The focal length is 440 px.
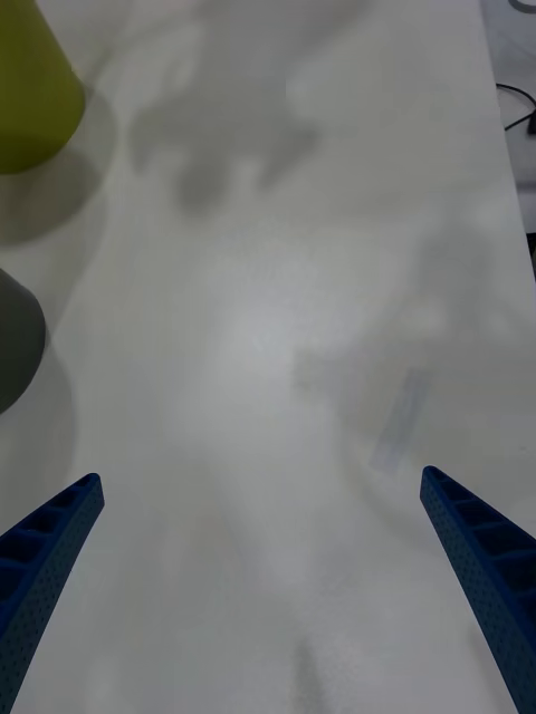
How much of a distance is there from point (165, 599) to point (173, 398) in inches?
6.04

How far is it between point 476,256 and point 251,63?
0.315 meters

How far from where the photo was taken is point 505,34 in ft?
4.441

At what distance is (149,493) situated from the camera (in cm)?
35.1

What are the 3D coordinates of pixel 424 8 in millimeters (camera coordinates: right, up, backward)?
(161, 357, -441)

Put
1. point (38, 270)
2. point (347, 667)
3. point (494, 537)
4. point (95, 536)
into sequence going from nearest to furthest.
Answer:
point (494, 537), point (347, 667), point (95, 536), point (38, 270)

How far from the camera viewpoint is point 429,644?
0.916 ft

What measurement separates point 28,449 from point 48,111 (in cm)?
35.1

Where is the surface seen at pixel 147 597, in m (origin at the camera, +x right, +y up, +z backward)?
(-0.089, -0.178, -0.326)

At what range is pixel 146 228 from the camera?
43.7 centimetres

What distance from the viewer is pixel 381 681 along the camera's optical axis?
0.278m

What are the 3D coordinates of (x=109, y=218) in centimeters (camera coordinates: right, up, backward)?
(-16.1, 14.6, -45.1)

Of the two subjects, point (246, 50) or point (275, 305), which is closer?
point (275, 305)

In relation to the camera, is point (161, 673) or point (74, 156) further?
point (74, 156)

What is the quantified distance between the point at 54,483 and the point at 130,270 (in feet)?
0.674

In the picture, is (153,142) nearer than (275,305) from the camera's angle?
No

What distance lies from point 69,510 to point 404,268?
0.318 meters

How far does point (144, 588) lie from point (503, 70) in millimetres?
1663

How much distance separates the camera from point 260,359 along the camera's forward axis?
0.368 meters

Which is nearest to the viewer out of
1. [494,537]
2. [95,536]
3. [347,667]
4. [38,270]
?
[494,537]

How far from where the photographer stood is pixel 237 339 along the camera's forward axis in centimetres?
38.0

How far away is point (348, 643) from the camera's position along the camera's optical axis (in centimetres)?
28.9

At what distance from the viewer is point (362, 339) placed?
356 millimetres
